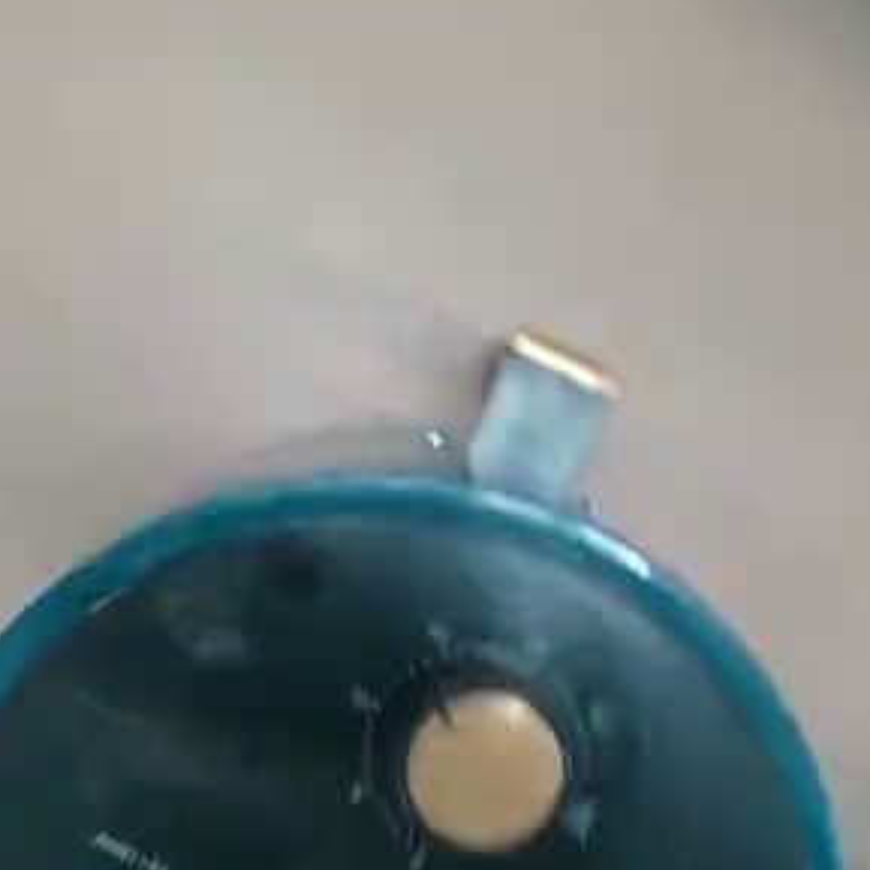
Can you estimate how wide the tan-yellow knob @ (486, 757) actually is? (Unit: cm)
3.1 cm

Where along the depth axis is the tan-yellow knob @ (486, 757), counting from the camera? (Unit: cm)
22.7 cm

